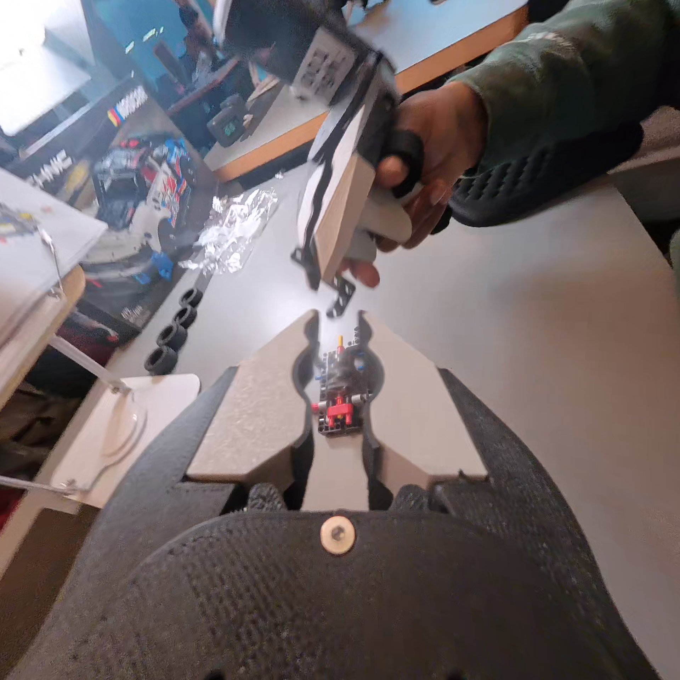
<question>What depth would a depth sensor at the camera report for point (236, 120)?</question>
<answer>74.1 cm</answer>
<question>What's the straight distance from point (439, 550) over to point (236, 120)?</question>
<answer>96.4 cm</answer>
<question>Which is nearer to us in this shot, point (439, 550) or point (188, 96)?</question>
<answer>point (439, 550)</answer>
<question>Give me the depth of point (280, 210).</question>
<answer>56.2 cm</answer>
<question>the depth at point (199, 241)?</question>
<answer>60.0 cm</answer>
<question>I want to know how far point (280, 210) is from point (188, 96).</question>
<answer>317.1 cm</answer>
